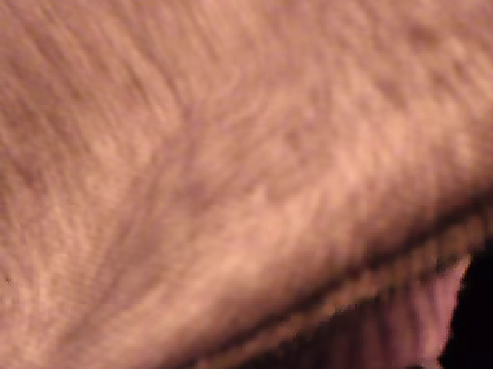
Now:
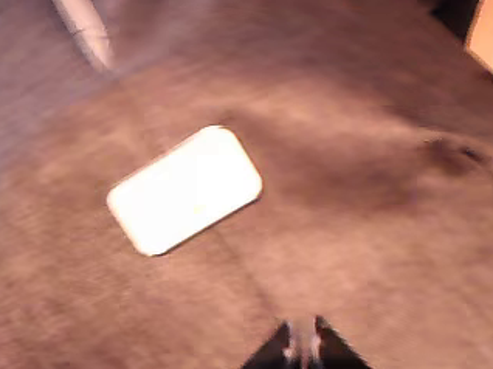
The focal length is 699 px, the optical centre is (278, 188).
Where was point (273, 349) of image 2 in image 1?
on the gripper
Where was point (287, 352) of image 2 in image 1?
on the gripper
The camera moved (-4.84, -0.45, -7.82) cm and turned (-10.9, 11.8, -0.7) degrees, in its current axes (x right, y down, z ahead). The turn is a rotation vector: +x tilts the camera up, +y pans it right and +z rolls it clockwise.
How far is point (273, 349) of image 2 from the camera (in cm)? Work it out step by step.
Same point in image 1: it moves with the camera, so can't triangulate
Depth by eye ≈ 11.6 cm
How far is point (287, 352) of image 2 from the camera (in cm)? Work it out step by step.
Same point in image 1: it moves with the camera, so can't triangulate
Depth by eye ≈ 11.4 cm
